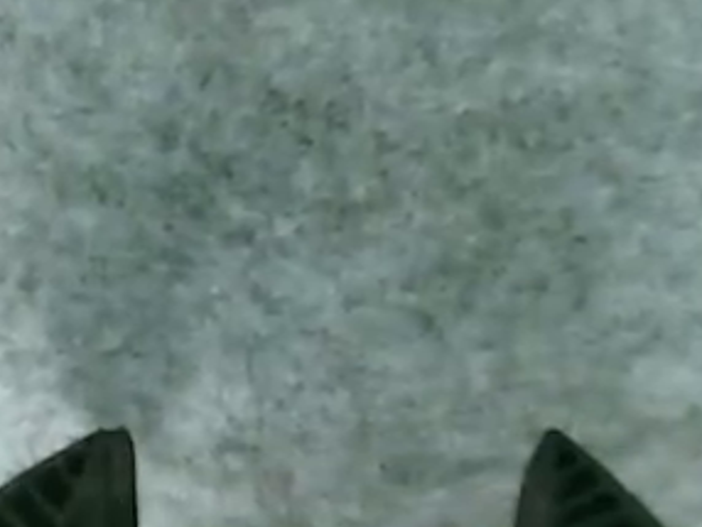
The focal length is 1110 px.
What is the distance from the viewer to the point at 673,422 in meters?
0.137

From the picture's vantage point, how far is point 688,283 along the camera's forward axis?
0.132m

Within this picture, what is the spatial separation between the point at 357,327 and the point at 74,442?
34 mm

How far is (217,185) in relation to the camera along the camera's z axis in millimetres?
121

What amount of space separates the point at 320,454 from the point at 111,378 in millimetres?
26

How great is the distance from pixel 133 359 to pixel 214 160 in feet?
0.082

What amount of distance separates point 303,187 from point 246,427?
0.097ft

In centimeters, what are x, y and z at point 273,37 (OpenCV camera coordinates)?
(-0.8, -2.4, 11.7)

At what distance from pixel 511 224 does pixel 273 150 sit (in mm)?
28

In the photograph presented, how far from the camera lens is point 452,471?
0.135 meters

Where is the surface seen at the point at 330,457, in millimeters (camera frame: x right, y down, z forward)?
(-2, 23, 132)

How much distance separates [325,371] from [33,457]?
0.036 meters

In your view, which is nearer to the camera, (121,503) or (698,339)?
(121,503)

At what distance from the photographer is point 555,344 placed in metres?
0.132

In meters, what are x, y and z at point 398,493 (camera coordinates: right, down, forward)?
(0.006, 0.028, 0.135)

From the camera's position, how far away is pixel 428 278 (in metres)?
0.127

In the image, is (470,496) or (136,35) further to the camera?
(470,496)

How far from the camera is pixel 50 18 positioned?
113 mm

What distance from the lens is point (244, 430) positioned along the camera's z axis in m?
0.130

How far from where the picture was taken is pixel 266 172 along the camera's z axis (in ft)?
0.397
